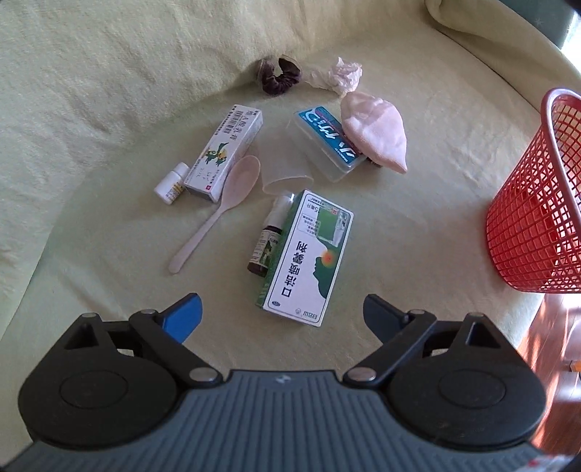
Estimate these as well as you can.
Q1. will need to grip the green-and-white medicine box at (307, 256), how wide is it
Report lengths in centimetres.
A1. 6.0 centimetres.

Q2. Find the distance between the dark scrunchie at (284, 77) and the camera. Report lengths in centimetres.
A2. 34.3 centimetres.

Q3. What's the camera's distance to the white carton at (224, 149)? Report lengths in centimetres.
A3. 29.9 centimetres.

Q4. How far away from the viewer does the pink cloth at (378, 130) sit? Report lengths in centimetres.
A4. 27.3 centimetres.

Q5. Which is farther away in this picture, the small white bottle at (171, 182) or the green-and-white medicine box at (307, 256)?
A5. The small white bottle.

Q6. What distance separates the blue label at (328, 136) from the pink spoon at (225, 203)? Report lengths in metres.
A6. 0.135 metres.

